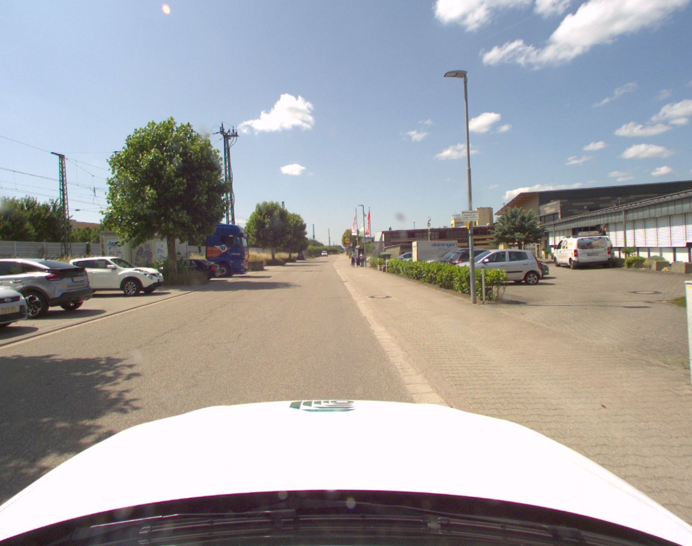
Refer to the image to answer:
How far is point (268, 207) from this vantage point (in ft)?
177

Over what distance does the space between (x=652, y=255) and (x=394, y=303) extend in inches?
626

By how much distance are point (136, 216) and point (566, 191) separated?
55786 millimetres

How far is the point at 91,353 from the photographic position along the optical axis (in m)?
6.09

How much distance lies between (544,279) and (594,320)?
1122 cm

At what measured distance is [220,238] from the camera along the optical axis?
2687cm

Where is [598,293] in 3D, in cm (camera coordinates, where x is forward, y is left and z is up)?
(1317, -787, -61)

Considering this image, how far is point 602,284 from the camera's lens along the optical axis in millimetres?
15646

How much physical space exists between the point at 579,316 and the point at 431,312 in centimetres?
307

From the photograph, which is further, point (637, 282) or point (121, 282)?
point (637, 282)

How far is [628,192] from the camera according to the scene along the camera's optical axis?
5536 cm

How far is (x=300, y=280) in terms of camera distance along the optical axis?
75.6ft

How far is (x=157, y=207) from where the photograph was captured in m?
18.9

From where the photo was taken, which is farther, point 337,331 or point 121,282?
point 121,282

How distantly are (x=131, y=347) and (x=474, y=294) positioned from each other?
8.75 metres

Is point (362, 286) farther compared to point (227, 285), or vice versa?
point (227, 285)

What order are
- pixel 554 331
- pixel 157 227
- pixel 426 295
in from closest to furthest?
pixel 554 331
pixel 426 295
pixel 157 227

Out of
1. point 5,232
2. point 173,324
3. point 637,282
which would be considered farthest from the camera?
point 5,232

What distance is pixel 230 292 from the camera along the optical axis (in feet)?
52.5

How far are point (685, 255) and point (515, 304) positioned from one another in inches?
521

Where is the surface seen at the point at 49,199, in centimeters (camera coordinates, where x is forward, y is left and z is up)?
(4293, 3486, 842)

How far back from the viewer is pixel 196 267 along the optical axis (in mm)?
23014

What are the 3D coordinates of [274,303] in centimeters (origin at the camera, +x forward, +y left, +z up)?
(1214, 228, -94)
